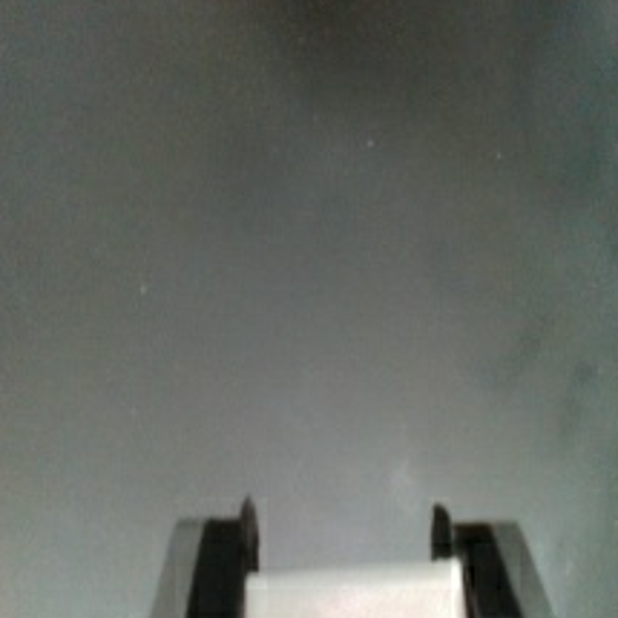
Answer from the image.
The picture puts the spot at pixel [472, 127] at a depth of 11.6 cm.
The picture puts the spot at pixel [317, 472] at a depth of 13.5 cm.
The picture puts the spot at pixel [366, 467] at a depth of 13.8 cm.
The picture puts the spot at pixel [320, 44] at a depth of 10.4 cm.
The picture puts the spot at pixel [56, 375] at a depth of 11.2 cm.
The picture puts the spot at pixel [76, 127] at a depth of 9.9 cm.
